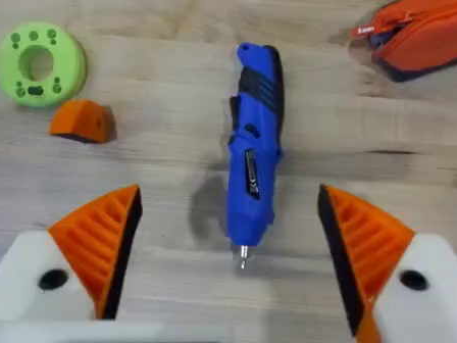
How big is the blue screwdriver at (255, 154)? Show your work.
Physical size ≈ 19.8 cm
Edge pixels: (253, 246), (258, 45)
Size in the image = √((258 − 253)² + (246 − 45)²) = 201 px
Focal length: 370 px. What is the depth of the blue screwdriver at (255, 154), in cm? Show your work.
Depth = focal length × physical size / size in the image = 370 × 19.8 / 201 = 36.4 cm
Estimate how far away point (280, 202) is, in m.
0.403
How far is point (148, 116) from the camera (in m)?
0.404
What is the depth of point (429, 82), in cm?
40.0
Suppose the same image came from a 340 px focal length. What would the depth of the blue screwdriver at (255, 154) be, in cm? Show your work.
Depth = focal length × physical size / size in the image = 340 × 19.8 / 201 = 33.5 cm
